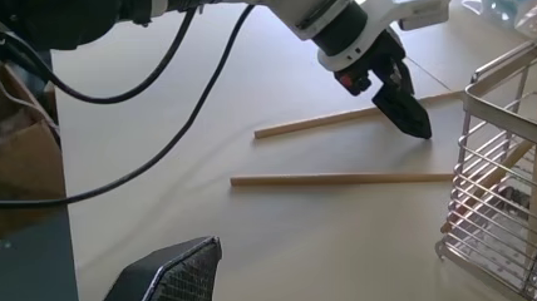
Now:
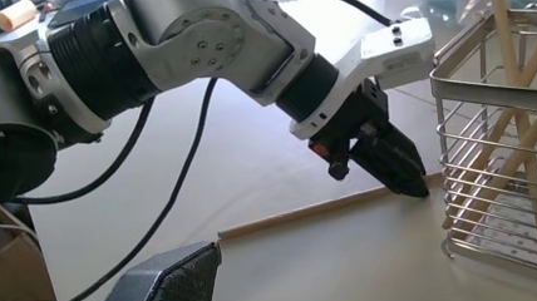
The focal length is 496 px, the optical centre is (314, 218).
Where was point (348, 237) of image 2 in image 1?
[350, 214]
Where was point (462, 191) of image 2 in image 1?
[466, 202]
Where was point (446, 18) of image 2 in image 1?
[505, 17]
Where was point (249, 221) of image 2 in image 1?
[261, 174]
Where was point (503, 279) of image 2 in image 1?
[482, 292]
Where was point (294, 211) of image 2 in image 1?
[306, 176]
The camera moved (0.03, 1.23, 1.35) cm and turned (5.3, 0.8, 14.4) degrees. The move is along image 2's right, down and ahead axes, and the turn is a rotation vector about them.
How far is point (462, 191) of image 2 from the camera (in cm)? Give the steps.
In image 1: (466, 202)
Lens distortion: small
Without the rotation = (466, 202) rotated by (-5.3, -0.8, -14.4) degrees = (455, 211)
Parallax in y = 211 - 191 = 20 px
Pixels from centre = 211 - 218 = -7 px
Depth = (focal length * move down - pixels from centre * move ahead) / parallax = (496 * 1.23 - (-7) * 1.35) / 20 = (610.08 - (-9.45)) / 20 = 619.53 / 20 = 31.0 cm
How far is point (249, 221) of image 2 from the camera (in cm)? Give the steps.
In image 1: (261, 174)
Lens distortion: small
Without the rotation = (261, 174) rotated by (-5.3, -0.8, -14.4) degrees = (251, 235)
Parallax in y = 235 - 221 = 14 px
Pixels from centre = 235 - 218 = 17 px
Depth = (focal length * move down - pixels from centre * move ahead) / parallax = (496 * 1.23 - 17 * 1.35) / 14 = (610.08 - 22.95) / 14 = 587.13 / 14 = 41.9 cm
